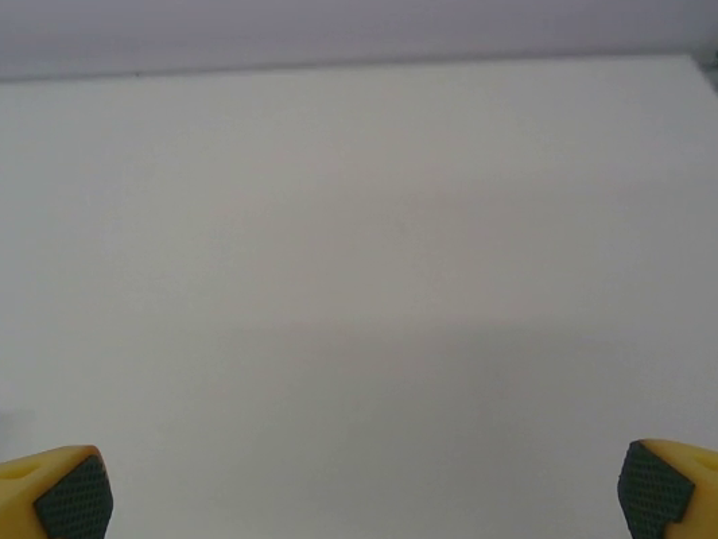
distance from camera to pixel (7, 355)	0.259 meters.
pixel (400, 235) camera depth	0.293 meters.
pixel (257, 58) depth from viewpoint	0.396 meters.
distance pixel (257, 58) to pixel (78, 325)	0.236 meters.
pixel (578, 395) camera range	0.230 meters.
pixel (714, 120) depth beyond pixel (637, 512)	0.245 meters.
